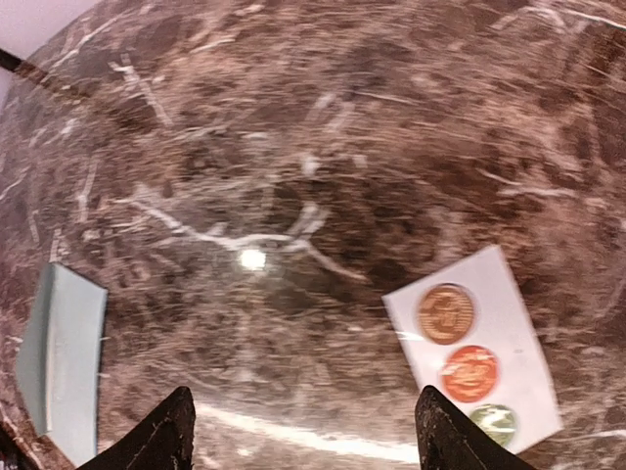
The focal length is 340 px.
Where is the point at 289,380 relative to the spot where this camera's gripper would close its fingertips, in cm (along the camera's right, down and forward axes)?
(-0.9, 3.5, 9.5)

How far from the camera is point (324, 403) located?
179 millimetres

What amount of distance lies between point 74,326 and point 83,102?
0.27m

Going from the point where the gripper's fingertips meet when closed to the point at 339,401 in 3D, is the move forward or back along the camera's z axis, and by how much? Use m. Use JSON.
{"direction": "forward", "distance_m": 0.082}

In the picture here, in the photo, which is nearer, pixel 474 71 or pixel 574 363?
pixel 574 363

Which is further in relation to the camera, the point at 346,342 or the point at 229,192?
the point at 229,192

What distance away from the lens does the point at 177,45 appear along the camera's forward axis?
27.6cm

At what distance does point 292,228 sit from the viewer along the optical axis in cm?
20.2

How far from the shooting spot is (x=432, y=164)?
0.579 ft

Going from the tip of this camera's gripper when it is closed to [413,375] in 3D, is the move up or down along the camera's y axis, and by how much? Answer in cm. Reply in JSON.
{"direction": "down", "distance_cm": 2.3}

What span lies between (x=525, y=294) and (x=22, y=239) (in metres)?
0.54

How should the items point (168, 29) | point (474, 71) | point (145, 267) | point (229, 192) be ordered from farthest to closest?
point (168, 29)
point (145, 267)
point (229, 192)
point (474, 71)

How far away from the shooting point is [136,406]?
231mm

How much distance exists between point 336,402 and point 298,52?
0.24 metres

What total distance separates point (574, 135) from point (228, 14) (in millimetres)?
292

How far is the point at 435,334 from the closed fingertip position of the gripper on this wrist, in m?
0.10

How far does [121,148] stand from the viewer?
10.97 inches

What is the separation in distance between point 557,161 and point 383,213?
109mm

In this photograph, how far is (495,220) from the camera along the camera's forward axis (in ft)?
0.53

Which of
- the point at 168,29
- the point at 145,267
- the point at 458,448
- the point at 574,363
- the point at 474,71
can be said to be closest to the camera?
the point at 458,448

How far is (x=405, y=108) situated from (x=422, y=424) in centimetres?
16.9

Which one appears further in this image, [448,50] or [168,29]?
[168,29]

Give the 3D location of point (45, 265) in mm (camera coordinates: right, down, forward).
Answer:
(-303, 35, 311)

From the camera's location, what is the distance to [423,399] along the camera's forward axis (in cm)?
8.9

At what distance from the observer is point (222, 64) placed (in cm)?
24.7

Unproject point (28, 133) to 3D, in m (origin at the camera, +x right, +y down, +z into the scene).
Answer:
(-0.444, -0.165, 0.397)

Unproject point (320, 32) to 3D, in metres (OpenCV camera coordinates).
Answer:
(0.012, -0.150, 0.218)
